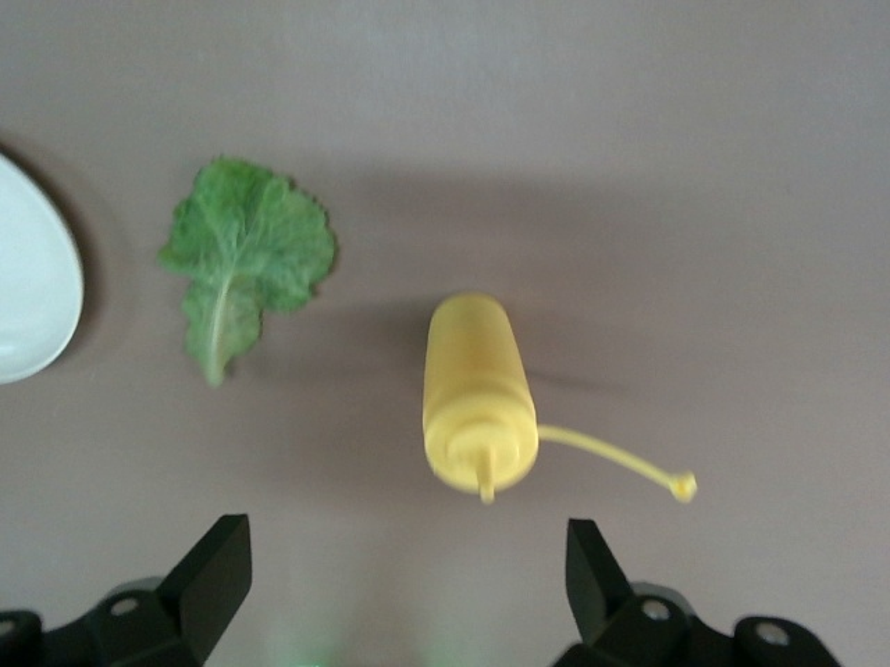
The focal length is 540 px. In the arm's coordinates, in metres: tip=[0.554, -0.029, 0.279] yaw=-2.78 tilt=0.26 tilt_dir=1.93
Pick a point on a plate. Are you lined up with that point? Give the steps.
Plate: pixel (42, 277)
Going straight down, the gripper lands at: (430, 279)
Gap right in the picture ≈ -0.301 m
Gap up in the picture ≈ 0.008 m
Picture right, in the arm's axes = (cos(yaw), sin(yaw)) = (cos(-2.78), sin(-2.78)) = (-0.935, -0.354)
Picture up, in the arm's axes = (-sin(yaw), cos(yaw)) = (0.354, -0.935)
Move = gap right · picture right + gap up · picture up = -0.301 · (-0.935, -0.354) + 0.008 · (0.354, -0.935) = (0.284, 0.099) m
Goal = tip + move = (0.554, -0.029) + (0.284, 0.099) = (0.838, 0.070) m
Distance to move = √(0.284² + 0.099²) = 0.301 m
Lined up (within 0.02 m)? 0.301 ≥ 0.02, so no
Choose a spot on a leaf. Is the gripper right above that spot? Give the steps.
Leaf: pixel (252, 239)
Going straight down, the gripper lands at: (430, 279)
Gap right in the picture ≈ -0.131 m
Gap up in the picture ≈ 0.037 m
Picture right, in the arm's axes = (cos(yaw), sin(yaw)) = (cos(-2.78), sin(-2.78)) = (-0.935, -0.354)
Picture up, in the arm's axes = (-sin(yaw), cos(yaw)) = (0.354, -0.935)
Move = gap right · picture right + gap up · picture up = -0.131 · (-0.935, -0.354) + 0.037 · (0.354, -0.935) = (0.136, 0.012) m
Goal = tip + move = (0.554, -0.029) + (0.136, 0.012) = (0.690, -0.017) m
Distance to move = √(0.136² + 0.012²) = 0.137 m
Lined up (within 0.02 m)? 0.137 ≥ 0.02, so no
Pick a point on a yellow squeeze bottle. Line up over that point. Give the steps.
Yellow squeeze bottle: pixel (483, 431)
Going straight down, the gripper lands at: (430, 279)
Gap right in the picture ≈ 0.029 m
Gap up in the picture ≈ -0.033 m
Picture right, in the arm's axes = (cos(yaw), sin(yaw)) = (cos(-2.78), sin(-2.78)) = (-0.935, -0.354)
Picture up, in the arm's axes = (-sin(yaw), cos(yaw)) = (0.354, -0.935)
Move = gap right · picture right + gap up · picture up = 0.029 · (-0.935, -0.354) + (-0.033) · (0.354, -0.935) = (-0.039, 0.021) m
Goal = tip + move = (0.554, -0.029) + (-0.039, 0.021) = (0.515, -0.008) m
Distance to move = √((-0.039)² + 0.021²) = 0.044 m
Lined up already (within 0.02 m)? 0.044 ≥ 0.02, so no
